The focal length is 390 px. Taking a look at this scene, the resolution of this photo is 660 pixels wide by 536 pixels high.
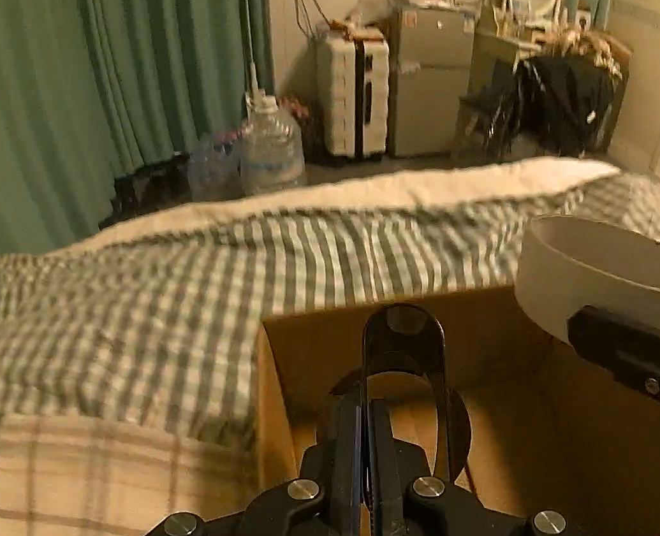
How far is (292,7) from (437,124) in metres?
0.960

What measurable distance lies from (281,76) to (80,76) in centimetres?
103.9

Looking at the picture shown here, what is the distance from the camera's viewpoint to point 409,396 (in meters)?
0.271

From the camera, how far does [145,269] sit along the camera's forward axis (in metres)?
0.335

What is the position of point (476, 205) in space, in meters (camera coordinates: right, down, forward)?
(0.170, -0.076, 0.435)

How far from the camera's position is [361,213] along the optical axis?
0.446 meters

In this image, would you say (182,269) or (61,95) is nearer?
(182,269)

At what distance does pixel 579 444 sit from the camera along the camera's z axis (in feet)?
0.710

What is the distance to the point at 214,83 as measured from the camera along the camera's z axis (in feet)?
6.097

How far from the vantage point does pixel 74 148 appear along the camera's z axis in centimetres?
134.2

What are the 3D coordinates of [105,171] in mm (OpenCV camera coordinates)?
(-1123, -507, 1701)

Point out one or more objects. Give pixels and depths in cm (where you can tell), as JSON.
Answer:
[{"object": "white suitcase", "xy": [354, 93], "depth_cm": 164.0}, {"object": "small fridge", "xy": [431, 79], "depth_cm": 168.3}, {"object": "water jug", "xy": [268, 150]}, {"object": "open cardboard box", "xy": [507, 436], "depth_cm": 24.3}]

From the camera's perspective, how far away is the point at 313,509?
0.069 m

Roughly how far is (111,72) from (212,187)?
88.3cm

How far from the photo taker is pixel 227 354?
279 mm

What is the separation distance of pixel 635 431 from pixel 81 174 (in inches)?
72.22

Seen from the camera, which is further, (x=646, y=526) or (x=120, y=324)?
(x=120, y=324)

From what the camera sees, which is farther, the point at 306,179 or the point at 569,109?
the point at 306,179
